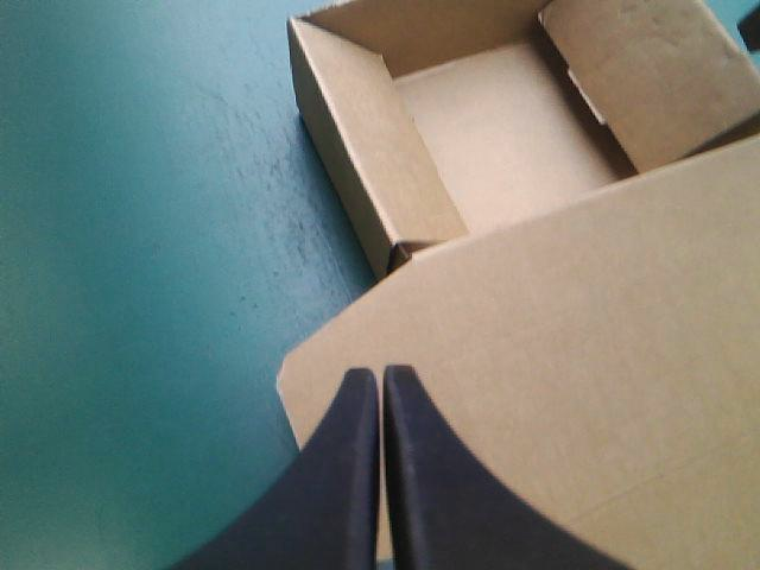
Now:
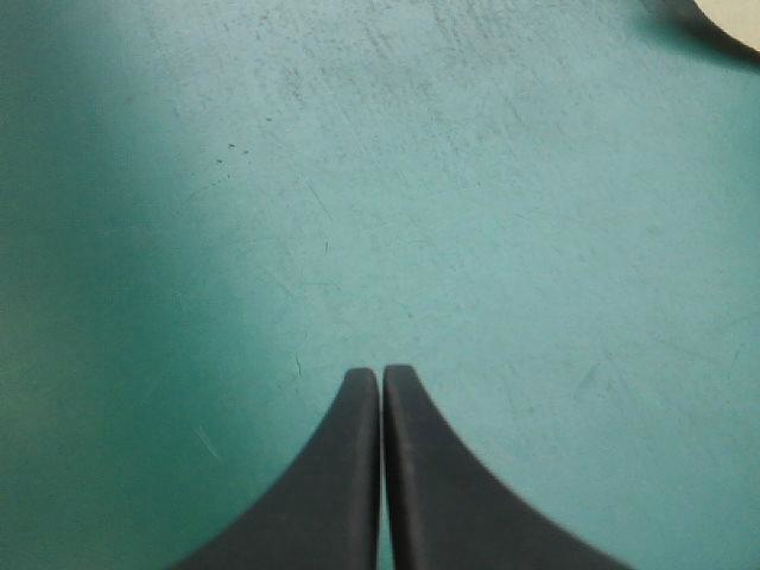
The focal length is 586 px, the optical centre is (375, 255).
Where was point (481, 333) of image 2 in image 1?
hidden
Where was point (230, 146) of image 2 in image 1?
[242, 299]
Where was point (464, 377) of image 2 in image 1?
hidden
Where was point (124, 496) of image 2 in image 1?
out of view
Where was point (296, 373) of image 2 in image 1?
hidden
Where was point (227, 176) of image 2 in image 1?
[239, 329]
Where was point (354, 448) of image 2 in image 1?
on the gripper
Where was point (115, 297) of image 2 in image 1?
[146, 443]
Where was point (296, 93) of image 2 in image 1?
[299, 248]
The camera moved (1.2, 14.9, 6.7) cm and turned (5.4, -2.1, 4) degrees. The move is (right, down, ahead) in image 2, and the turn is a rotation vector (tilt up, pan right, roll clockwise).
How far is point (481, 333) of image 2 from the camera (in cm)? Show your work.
Same point in image 1: hidden, so can't triangulate
Estimated depth ≈ 30.7 cm
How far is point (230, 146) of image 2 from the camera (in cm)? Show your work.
Same point in image 1: (242, 299)
Lens distortion: small
Corrected for the turn = (242, 299) rotated by (-5.4, 2.1, -4) degrees = (268, 363)
Shift in y = 363 - 146 = 217 px
Pixels from centre = 363 - 255 = 108 px
Depth = (focal length × move down - pixels from centre × move ahead) / shift = (586 × 14.9 - 108 × 6.7) / 217 = (8731.4 - 723.6) / 217 = 8007.8 / 217 = 36.9 cm
